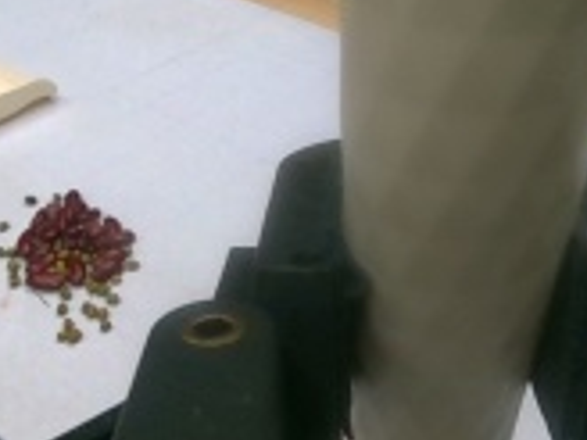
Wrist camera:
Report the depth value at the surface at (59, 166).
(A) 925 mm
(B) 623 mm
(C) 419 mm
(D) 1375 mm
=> C
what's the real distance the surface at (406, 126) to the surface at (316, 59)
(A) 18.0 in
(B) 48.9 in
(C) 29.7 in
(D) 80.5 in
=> A
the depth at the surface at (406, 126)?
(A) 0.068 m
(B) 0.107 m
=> A
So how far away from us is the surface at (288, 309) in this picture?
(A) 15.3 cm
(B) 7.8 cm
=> B
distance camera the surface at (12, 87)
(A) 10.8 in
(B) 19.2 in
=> B
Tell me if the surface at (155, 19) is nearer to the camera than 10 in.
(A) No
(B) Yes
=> A
